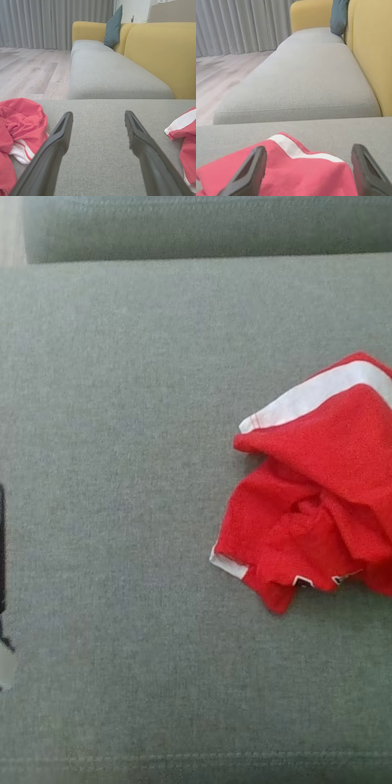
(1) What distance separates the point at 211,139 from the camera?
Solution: 17.9 in
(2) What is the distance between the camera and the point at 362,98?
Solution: 26.4 in
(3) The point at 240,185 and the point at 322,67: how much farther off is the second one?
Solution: 34.5 in
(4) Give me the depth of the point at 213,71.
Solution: 111.7 in
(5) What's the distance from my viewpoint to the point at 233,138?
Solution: 17.3 in
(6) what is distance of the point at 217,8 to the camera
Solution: 150.3 in
